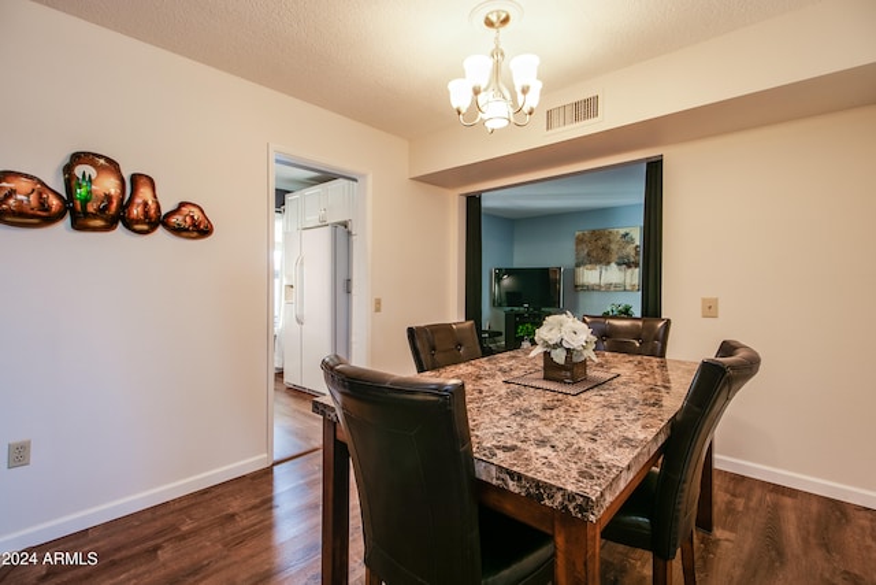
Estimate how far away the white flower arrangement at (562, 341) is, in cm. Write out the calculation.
Opposite edges: (534, 338), (596, 338)
Actual span: about 23.9 cm
Span in the image = 596 - 534 = 62 px
Focal length: about 410 px
Depth = focal length * actual span / span in the image = 410 * 23.9 / 62 = 158.0 cm
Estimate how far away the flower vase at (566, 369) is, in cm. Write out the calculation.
Opposite edges: (542, 367), (587, 367)
Actual span: about 17.8 cm
Span in the image = 587 - 542 = 45 px
Depth = focal length * actual span / span in the image = 410 * 17.8 / 45 = 162.2 cm
